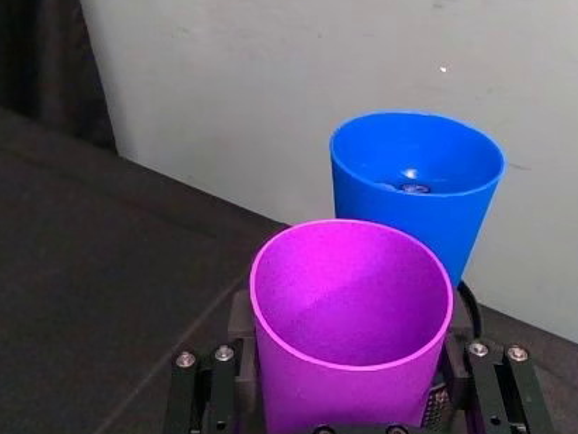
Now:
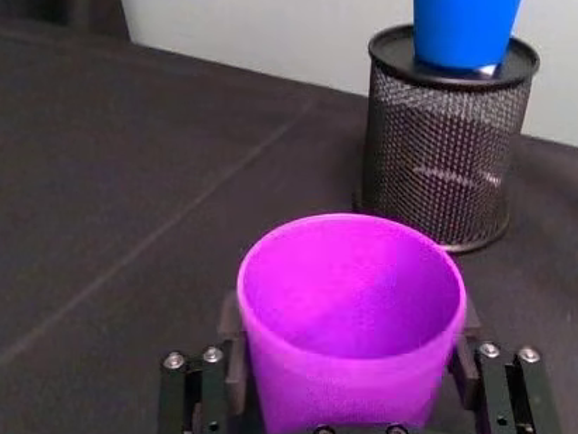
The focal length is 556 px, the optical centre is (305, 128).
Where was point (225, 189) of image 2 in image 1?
[142, 403]
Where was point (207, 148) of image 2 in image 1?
[133, 329]
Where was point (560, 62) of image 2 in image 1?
[547, 162]
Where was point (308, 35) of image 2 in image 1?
[285, 102]
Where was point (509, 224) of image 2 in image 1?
out of view
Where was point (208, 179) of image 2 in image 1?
[126, 385]
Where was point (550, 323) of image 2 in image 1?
out of view
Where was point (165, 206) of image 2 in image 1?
[70, 432]
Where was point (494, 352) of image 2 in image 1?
on the gripper
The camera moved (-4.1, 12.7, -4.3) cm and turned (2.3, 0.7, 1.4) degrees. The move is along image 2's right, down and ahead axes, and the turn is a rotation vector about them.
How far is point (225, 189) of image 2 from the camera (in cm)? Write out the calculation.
In image 1: (142, 403)
Lens distortion: small
With the camera's turn undone = (142, 403) rotated by (-2.3, -0.7, -1.4) degrees = (138, 437)
Disparity in y = 437 - 189 = 248 px
Pixels from centre = 437 - 128 = 309 px
Depth = (focal length * move down - pixels from centre * move ahead) / disparity = (556 * 12.7 - 309 * (-4.3)) / 248 = (7061.2 - (-1328.7)) / 248 = 8389.9 / 248 = 33.8 cm
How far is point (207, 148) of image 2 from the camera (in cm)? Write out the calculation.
In image 1: (133, 329)
Lens distortion: small
With the camera's turn undone = (133, 329) rotated by (-2.3, -0.7, -1.4) degrees = (128, 360)
Disparity in y = 360 - 148 = 212 px
Pixels from centre = 360 - 128 = 232 px
Depth = (focal length * move down - pixels from centre * move ahead) / disparity = (556 * 12.7 - 232 * (-4.3)) / 212 = (7061.2 - (-997.6)) / 212 = 8058.8 / 212 = 38.0 cm
